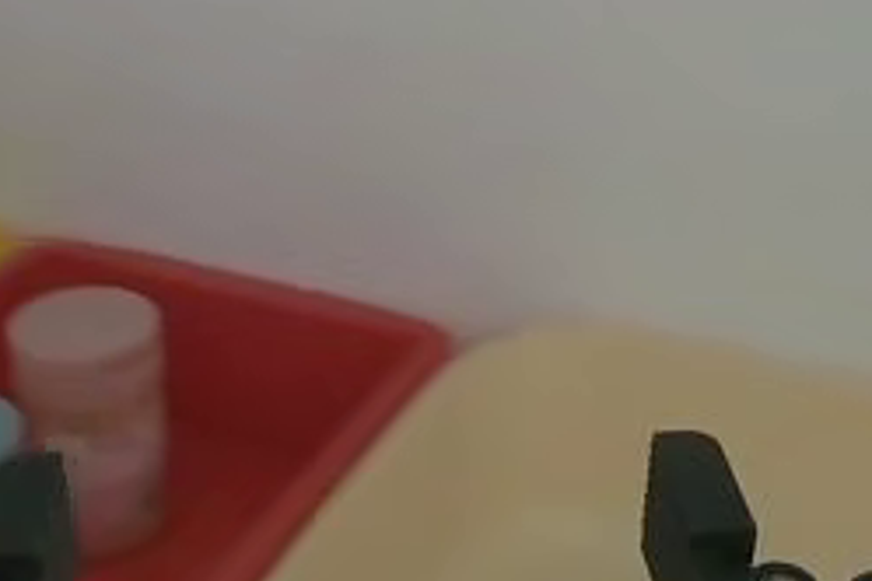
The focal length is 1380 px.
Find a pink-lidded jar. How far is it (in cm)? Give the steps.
Position in the image: (92, 341)
Endpoints: (83, 288), (94, 553)
Size in the image = sqrt((94 - 83)**2 + (553 - 288)**2) = 265 px
Physical size ~ 9.0 cm
Depth = focal length * physical size / size in the image = 1380 * 9.0 / 265 = 46.9 cm
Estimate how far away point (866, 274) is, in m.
0.410
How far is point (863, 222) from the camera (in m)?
0.404
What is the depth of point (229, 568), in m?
0.360
